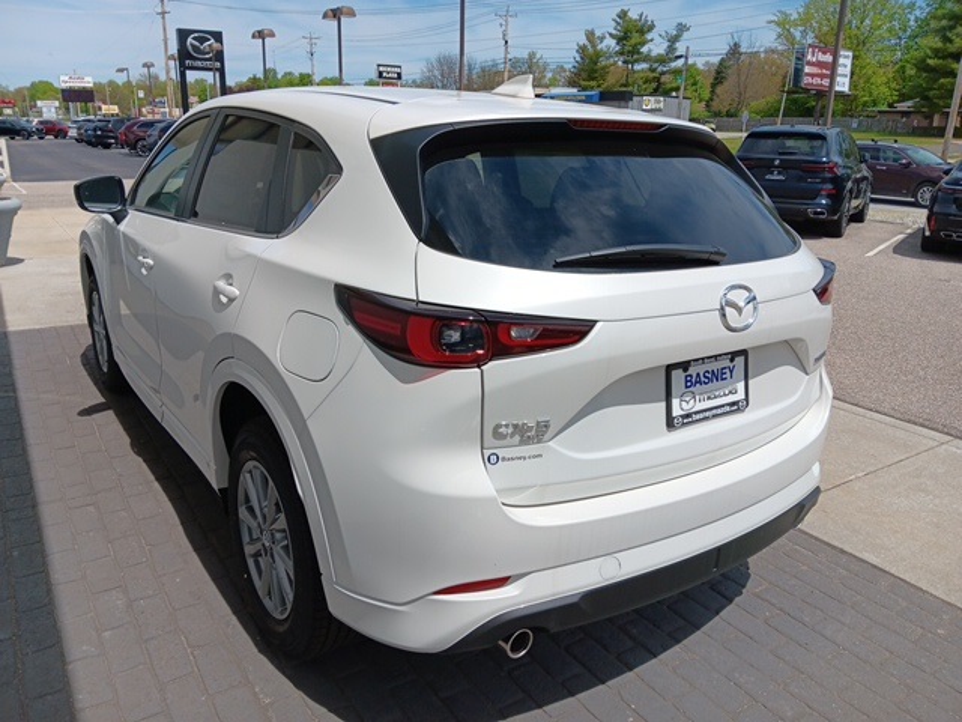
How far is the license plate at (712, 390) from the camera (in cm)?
182.2
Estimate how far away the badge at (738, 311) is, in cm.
168.8
